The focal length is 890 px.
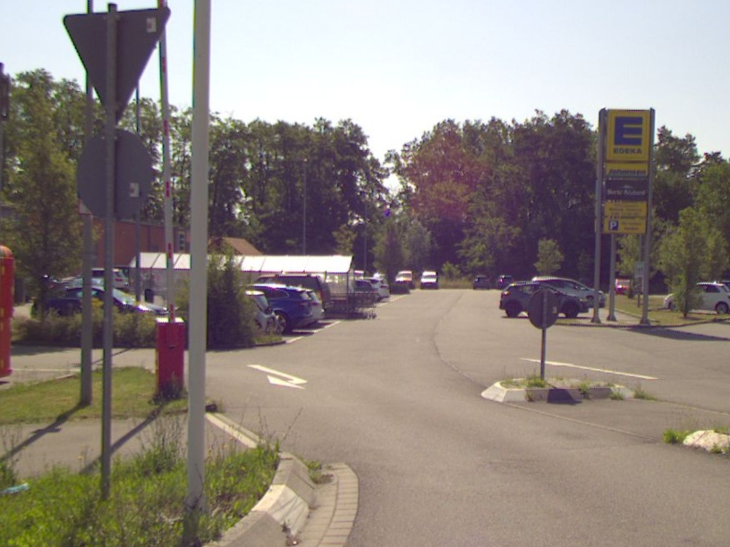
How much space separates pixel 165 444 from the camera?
8394 millimetres

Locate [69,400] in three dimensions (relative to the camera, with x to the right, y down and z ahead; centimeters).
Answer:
(-386, 161, 1167)

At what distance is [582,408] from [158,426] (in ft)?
18.3

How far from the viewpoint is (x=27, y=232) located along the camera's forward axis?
24895 millimetres

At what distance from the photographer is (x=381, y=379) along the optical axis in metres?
15.1

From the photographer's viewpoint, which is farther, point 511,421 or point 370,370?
point 370,370

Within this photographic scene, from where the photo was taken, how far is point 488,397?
41.9ft

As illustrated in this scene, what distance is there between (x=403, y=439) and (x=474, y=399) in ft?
12.1

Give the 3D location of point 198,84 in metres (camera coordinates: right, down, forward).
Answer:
(-0.99, -1.08, 5.37)

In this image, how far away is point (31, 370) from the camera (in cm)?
1694

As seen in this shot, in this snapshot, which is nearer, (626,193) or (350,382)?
(350,382)

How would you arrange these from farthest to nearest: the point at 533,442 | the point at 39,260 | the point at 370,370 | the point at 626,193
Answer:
the point at 626,193 > the point at 39,260 > the point at 370,370 > the point at 533,442

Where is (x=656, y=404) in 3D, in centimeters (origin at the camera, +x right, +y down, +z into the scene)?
(408, 176, 1224)

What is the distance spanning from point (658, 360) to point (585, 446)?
12.2 metres

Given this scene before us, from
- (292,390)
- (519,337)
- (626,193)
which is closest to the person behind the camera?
(292,390)

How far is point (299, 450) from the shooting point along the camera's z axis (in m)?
8.21

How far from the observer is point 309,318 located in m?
29.8

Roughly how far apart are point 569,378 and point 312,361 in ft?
20.2

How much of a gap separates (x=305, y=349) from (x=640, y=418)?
43.6 ft

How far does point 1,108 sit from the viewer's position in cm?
614

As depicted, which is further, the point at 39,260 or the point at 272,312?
the point at 272,312

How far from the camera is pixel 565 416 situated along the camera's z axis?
35.5 ft

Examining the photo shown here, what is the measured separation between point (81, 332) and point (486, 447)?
18646 mm
